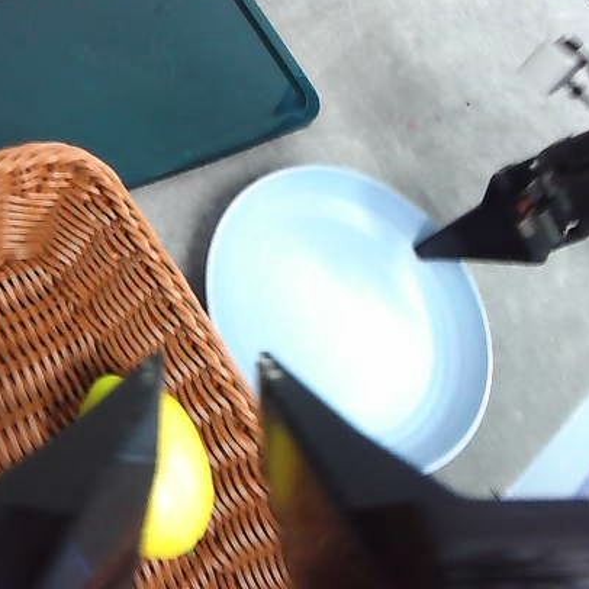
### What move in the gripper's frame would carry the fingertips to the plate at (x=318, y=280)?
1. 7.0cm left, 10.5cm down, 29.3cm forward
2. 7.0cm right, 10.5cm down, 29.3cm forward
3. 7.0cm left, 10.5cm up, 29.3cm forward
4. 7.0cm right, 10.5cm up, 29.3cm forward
2.

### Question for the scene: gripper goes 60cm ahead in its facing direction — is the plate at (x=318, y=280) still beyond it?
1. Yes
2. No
2.

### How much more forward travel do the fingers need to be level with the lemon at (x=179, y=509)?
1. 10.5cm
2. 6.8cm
1.

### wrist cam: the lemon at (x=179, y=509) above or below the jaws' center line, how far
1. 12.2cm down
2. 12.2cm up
1.

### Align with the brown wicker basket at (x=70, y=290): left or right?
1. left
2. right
1.

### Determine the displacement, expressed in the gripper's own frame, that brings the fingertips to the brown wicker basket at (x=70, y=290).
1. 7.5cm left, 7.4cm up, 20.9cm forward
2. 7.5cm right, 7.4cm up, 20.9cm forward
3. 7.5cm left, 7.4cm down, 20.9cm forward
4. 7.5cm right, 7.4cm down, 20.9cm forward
3.

